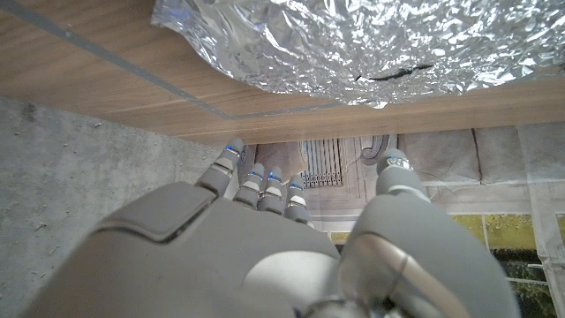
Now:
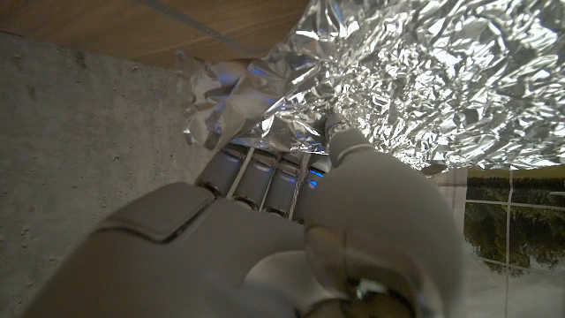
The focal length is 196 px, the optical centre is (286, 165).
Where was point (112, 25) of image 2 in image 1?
[73, 80]
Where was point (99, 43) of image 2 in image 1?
[56, 97]
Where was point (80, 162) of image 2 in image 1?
out of view
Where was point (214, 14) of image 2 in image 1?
[190, 79]
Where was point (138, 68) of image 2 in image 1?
[102, 125]
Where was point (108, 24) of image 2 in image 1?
[67, 78]
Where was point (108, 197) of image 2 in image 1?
[9, 283]
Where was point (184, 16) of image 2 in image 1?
[157, 78]
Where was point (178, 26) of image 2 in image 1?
[150, 87]
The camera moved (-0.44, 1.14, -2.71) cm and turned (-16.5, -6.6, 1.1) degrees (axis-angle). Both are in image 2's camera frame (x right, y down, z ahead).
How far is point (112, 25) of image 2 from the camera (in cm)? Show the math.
Match in image 1: (73, 80)
Lens distortion: small, but non-square pixels can throw off triangulation
Estimated depth ≈ 23.9 cm
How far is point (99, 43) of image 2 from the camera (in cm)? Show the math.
Match in image 1: (56, 97)
Lens distortion: small, but non-square pixels can throw off triangulation
Estimated depth ≈ 28.8 cm
